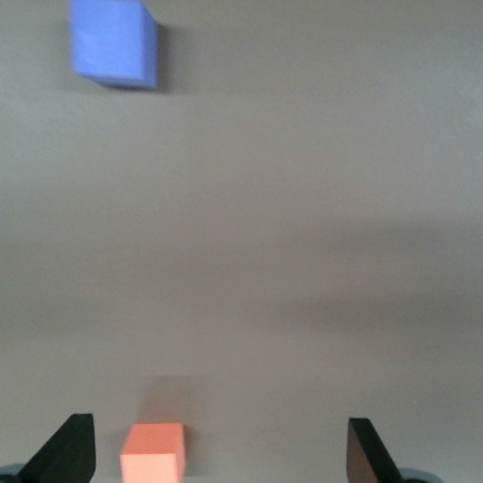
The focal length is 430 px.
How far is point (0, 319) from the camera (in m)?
0.49
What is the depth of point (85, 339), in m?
0.50
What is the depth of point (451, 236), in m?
0.48
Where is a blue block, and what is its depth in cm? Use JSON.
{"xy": [112, 38], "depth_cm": 36.0}
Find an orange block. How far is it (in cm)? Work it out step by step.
Pixel: (153, 456)
Endpoints: (121, 462), (185, 460)
Span in the image = √((185 − 121)² + (462 − 460)²) = 64 px
Real span ≈ 7.5 cm
Depth = focal length × real span / span in the image = 430 × 7.5 / 64 = 50.4 cm
